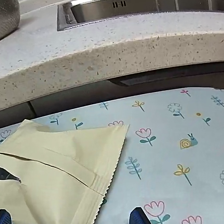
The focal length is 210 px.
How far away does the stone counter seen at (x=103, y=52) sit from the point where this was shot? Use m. Around 0.218 m
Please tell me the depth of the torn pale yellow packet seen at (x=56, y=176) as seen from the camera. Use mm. Around 131 mm
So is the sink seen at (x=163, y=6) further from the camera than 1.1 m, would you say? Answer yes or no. No
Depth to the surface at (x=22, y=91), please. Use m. Around 0.222 m
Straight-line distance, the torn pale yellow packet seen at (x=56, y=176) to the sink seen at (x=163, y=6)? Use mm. Around 701 mm
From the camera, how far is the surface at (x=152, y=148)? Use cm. Around 18.2 cm
